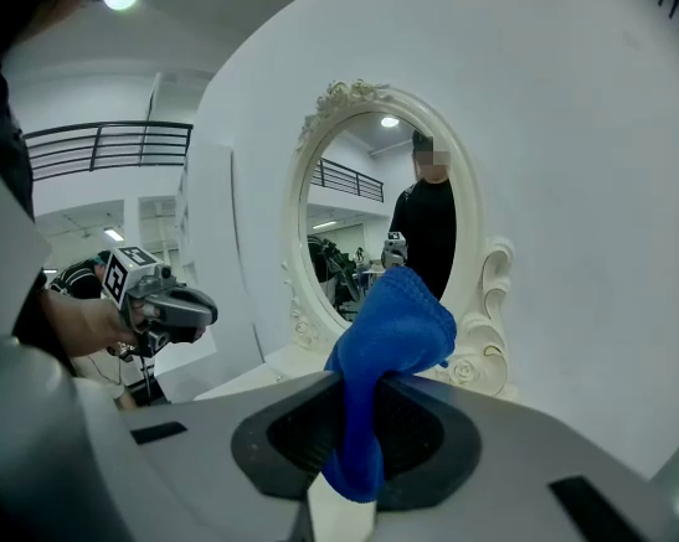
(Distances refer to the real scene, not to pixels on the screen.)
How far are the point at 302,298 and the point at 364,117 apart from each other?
53.1 cm

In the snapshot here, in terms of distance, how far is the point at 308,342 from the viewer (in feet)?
2.03

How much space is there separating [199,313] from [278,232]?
53.2 centimetres

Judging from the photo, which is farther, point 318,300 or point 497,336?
point 318,300

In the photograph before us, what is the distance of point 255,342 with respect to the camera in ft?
3.52

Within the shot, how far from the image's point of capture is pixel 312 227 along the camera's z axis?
614 millimetres

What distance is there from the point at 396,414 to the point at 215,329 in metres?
1.13

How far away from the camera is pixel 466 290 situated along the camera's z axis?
27.6 centimetres

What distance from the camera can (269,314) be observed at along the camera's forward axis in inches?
34.79

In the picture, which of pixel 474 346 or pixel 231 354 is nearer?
pixel 474 346

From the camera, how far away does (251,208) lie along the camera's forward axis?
858mm

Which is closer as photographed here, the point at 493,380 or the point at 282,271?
the point at 493,380

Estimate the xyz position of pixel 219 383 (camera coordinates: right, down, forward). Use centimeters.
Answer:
(-70.0, 62.7, 87.5)

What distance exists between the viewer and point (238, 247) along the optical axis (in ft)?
3.39

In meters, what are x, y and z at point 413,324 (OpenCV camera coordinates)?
(0.041, 0.029, 0.096)

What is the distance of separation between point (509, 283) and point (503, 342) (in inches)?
4.17

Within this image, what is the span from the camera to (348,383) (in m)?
0.09

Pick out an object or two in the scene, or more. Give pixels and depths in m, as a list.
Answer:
- cloth (385, 341): 0.092 m
